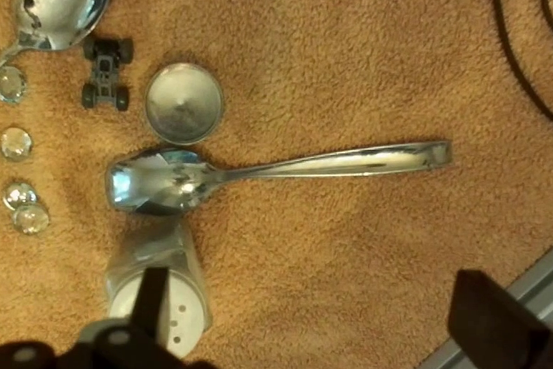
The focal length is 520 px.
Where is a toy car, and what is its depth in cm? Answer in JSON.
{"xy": [111, 53], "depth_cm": 27.7}
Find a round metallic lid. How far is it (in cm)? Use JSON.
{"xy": [184, 98], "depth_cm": 29.3}
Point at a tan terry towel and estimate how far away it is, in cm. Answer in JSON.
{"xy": [352, 56], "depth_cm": 29.9}
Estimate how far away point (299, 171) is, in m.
0.309
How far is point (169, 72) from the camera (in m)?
0.290
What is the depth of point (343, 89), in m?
0.302
